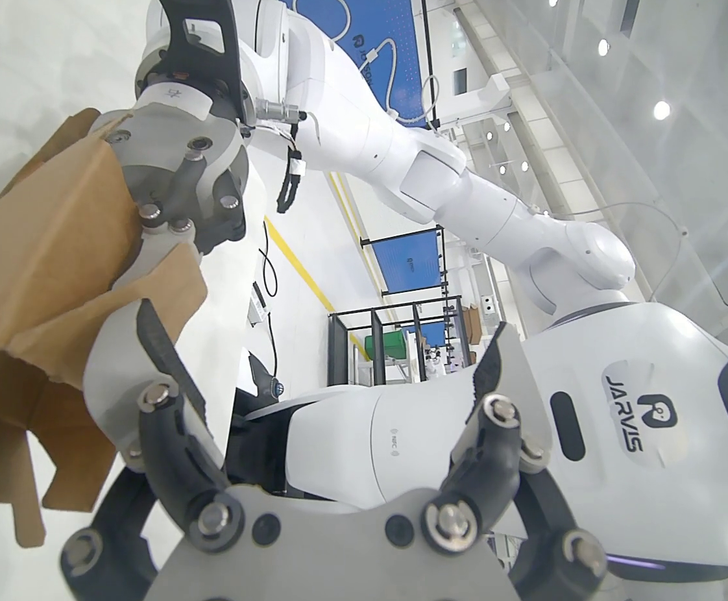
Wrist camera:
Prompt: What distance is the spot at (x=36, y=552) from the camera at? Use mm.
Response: ~161 mm.

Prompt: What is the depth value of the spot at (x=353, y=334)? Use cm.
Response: ~319.6 cm.

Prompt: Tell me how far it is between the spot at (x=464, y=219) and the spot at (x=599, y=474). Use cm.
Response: ~34.0 cm.

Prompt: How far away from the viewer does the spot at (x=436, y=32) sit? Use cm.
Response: ~515.4 cm.

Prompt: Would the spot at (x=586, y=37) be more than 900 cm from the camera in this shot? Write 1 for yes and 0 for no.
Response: 0

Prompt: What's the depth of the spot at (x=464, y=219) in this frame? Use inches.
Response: ~18.3 in.

